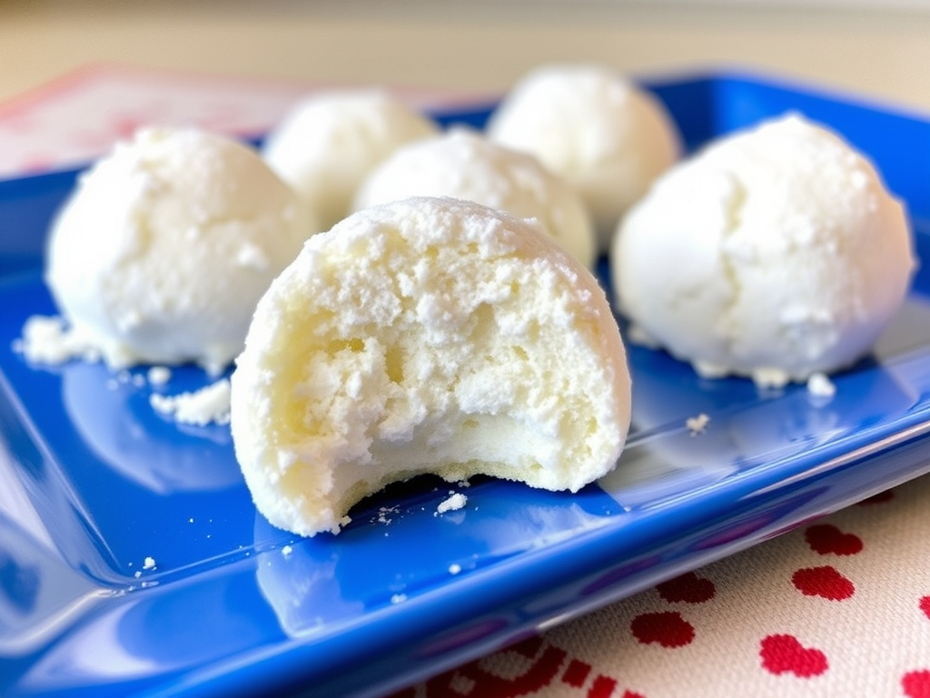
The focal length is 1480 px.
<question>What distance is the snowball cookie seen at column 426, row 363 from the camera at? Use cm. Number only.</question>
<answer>13.9</answer>
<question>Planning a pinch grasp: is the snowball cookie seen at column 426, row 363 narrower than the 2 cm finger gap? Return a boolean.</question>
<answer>false</answer>
